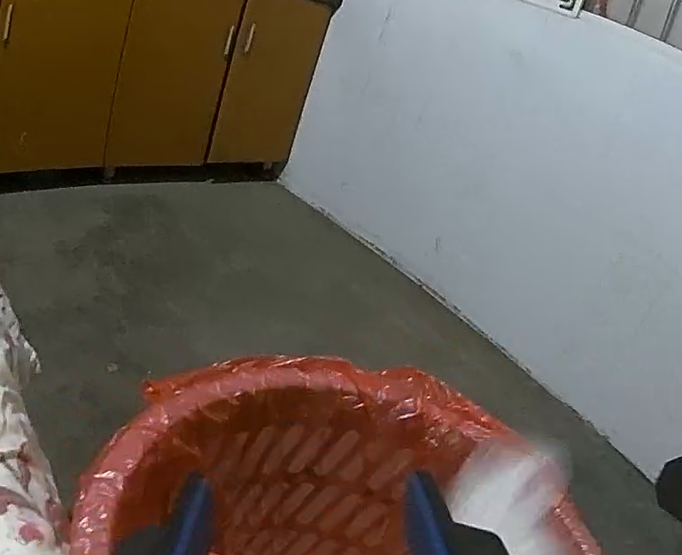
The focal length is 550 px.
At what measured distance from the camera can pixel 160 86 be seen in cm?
164.0

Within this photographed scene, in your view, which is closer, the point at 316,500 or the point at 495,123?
the point at 316,500

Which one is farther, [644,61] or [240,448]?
[644,61]

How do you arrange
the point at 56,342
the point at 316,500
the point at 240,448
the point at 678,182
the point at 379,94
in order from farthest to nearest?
the point at 379,94
the point at 678,182
the point at 56,342
the point at 316,500
the point at 240,448

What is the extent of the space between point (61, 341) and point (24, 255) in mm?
373

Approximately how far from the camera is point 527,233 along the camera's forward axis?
1457 millimetres

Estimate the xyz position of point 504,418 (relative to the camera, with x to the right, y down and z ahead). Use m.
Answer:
(0.400, 0.330, 1.247)

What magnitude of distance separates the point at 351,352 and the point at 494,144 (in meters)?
0.736

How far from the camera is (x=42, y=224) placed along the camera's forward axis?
137.7cm

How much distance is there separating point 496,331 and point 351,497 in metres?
1.278

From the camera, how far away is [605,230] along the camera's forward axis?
128.6cm

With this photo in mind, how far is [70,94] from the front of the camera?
1450mm

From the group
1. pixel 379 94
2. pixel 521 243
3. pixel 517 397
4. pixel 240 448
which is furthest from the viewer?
pixel 379 94

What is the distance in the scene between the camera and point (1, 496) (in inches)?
7.11

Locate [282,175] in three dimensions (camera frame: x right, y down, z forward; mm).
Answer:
(-235, -417, 2190)

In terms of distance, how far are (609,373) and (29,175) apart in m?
1.821

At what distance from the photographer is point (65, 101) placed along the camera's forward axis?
4.766 feet

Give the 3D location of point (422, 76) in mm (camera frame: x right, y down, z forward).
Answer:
(265, -648, 1655)

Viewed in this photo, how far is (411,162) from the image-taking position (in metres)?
1.722

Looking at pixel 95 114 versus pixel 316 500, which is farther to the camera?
pixel 95 114

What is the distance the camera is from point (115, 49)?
146.8 cm

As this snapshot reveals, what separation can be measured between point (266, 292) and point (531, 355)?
760 millimetres

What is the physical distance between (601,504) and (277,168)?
1701 millimetres
